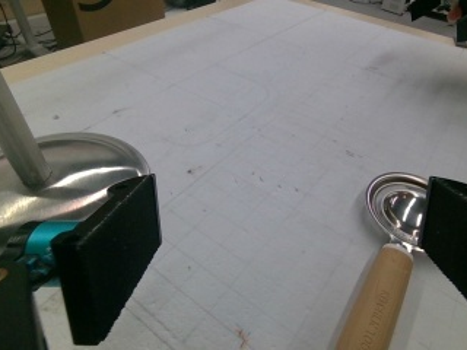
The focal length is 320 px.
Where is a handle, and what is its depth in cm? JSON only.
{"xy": [367, 333], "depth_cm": 16.3}
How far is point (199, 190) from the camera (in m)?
0.251
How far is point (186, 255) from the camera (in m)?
0.208
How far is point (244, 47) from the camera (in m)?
0.462
